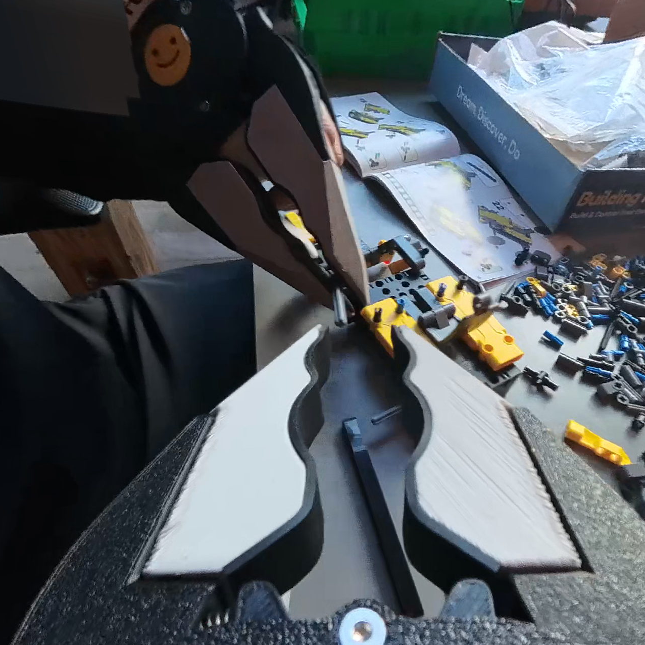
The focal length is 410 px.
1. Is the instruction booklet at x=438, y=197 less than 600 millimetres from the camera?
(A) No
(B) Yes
B
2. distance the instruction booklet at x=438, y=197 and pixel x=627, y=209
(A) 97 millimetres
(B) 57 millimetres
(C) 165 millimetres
C
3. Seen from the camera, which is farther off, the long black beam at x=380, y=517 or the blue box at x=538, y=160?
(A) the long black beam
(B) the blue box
B
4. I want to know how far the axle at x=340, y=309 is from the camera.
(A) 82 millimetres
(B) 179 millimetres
B
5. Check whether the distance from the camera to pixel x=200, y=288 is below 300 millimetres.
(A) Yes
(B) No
B
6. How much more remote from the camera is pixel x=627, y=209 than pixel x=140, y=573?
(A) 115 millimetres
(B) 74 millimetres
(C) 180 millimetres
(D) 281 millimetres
D
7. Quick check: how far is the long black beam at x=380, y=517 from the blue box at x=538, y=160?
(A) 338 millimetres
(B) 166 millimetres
A
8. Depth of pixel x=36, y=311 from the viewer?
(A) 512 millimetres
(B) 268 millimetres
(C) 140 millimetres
B
